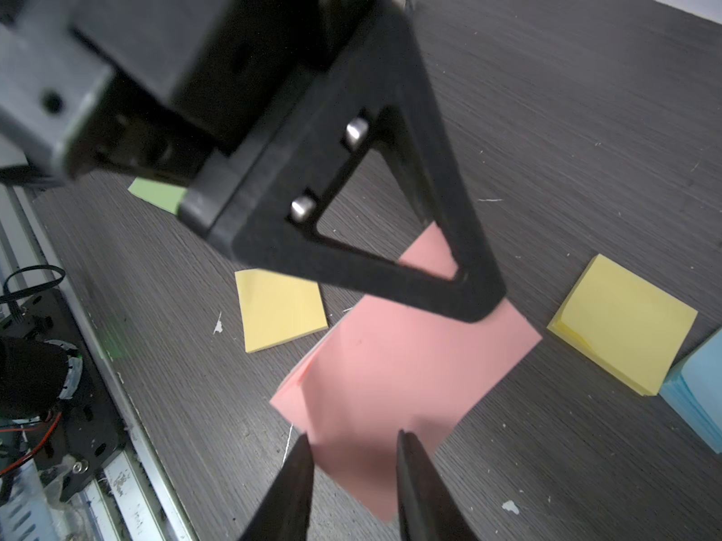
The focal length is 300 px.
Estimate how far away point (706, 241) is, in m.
0.258
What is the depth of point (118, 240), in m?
0.352
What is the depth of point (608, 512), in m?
0.206
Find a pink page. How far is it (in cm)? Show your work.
Pixel: (402, 367)
Edge pixels: (338, 322), (458, 421)
Span in the image = sqrt((458 - 338)**2 + (421 - 322)**2) = 156 px
Physical span ~ 5.1 cm
Depth = focal length * physical span / span in the image = 300 * 5.1 / 156 = 9.8 cm
